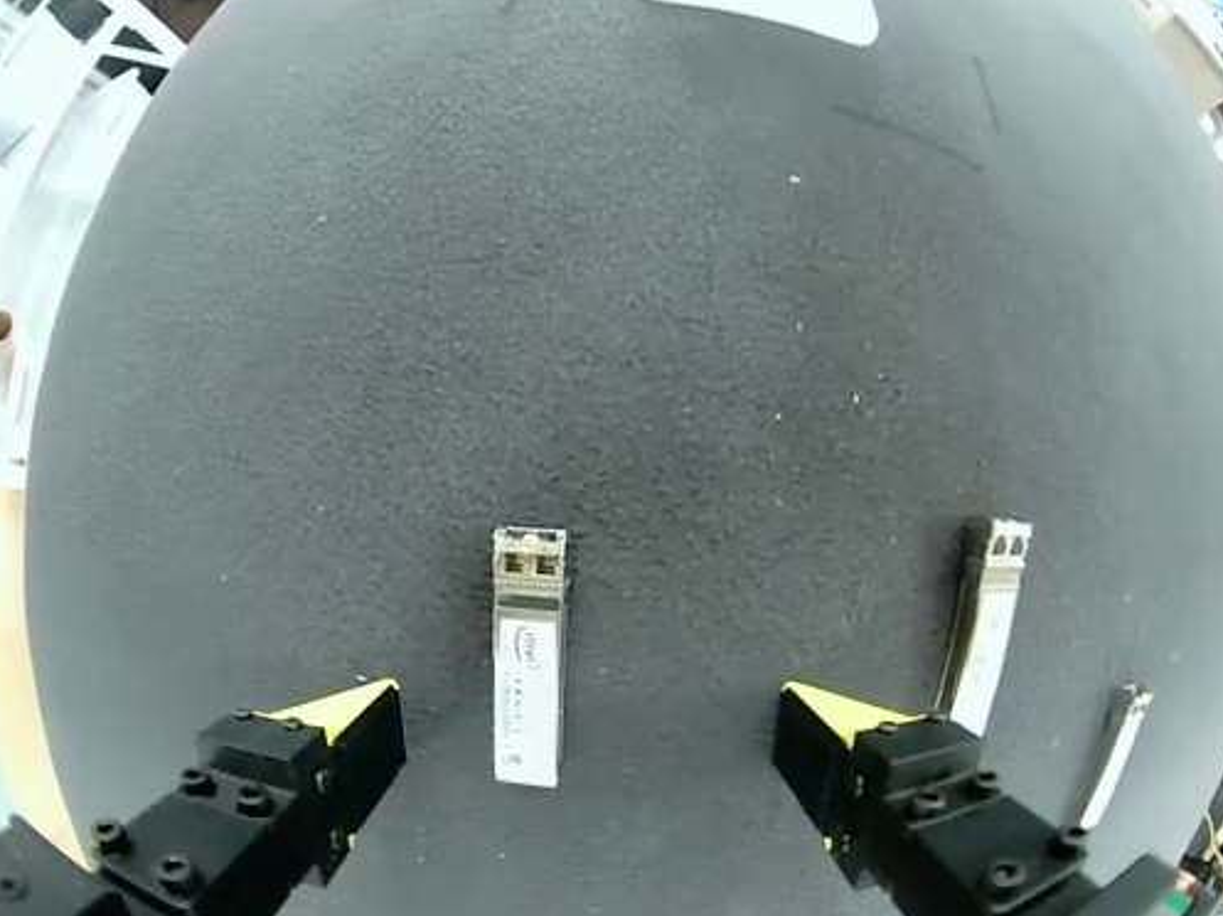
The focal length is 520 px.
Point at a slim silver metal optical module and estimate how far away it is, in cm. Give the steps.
Pixel: (527, 552)
Opposite edges: (495, 657), (562, 657)
Apparent size = 562 - 495 = 67 px
Actual size ≈ 1.4 cm
Distance from the camera = focal length × actual size / apparent size = 520 × 1.4 / 67 = 10.9 cm
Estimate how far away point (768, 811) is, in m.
0.105
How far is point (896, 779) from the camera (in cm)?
5.6
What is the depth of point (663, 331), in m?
0.106
